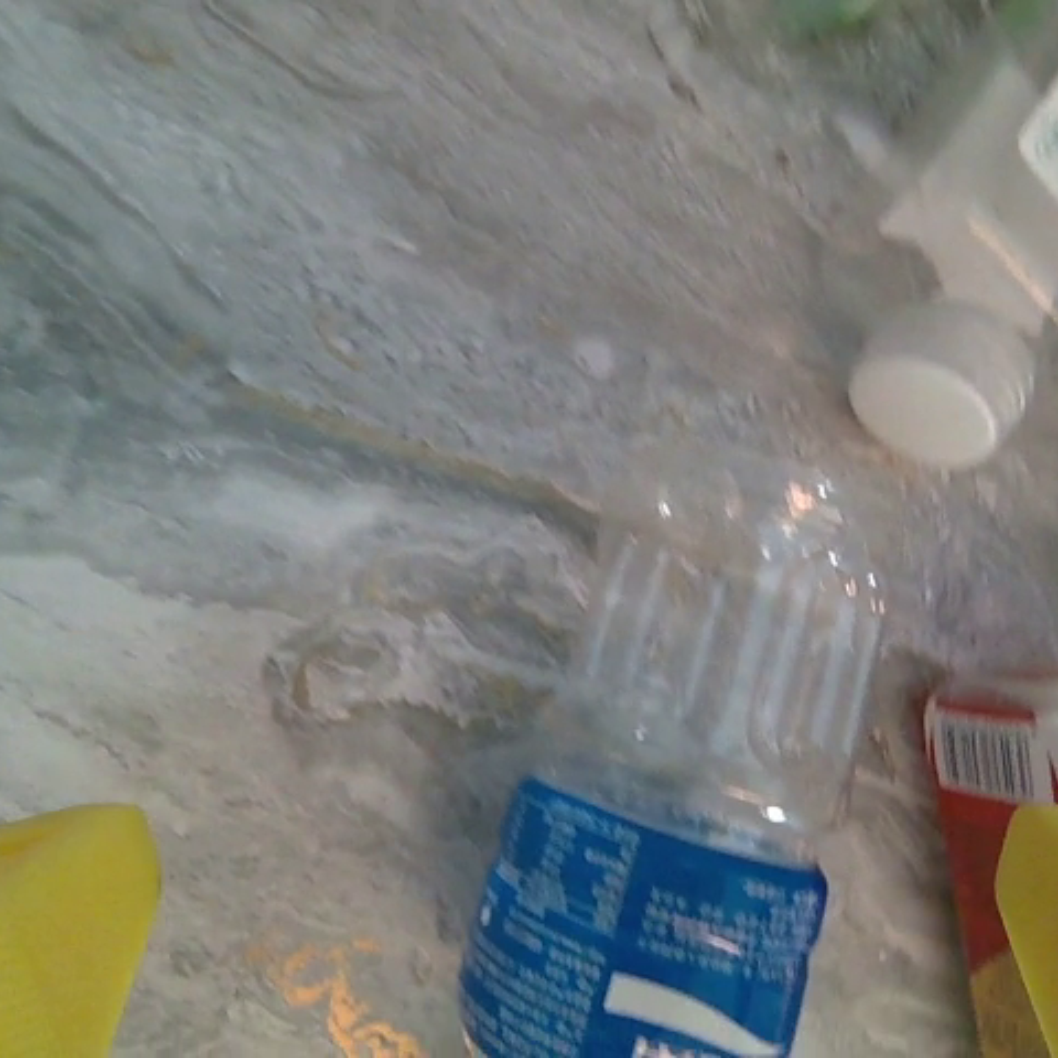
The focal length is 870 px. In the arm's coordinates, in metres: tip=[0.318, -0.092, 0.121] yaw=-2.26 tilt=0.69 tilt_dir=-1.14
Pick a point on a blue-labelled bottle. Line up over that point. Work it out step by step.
Blue-labelled bottle: pixel (653, 929)
Where the gripper would land: (416, 764)
Error right in the picture ~ 0.029 m
Error up in the picture ~ -0.023 m
Picture right, in the arm's axes = (cos(yaw), sin(yaw)) = (cos(-2.26), sin(-2.26)) = (-0.636, -0.772)
Picture up, in the arm's axes = (-sin(yaw), cos(yaw)) = (0.772, -0.636)
Move = error right * picture right + error up * picture up = 0.029 * (-0.636, -0.772) + (-0.023) * (0.772, -0.636) = (-0.036, -0.008) m
Target = tip + move = (0.318, -0.092) + (-0.036, -0.008) = (0.282, -0.100) m
Distance to move = sqrt((-0.036)**2 + (-0.008)**2) = 0.037 m
Lined up before the move (within 0.02 m)? 0.037 >= 0.02, so no
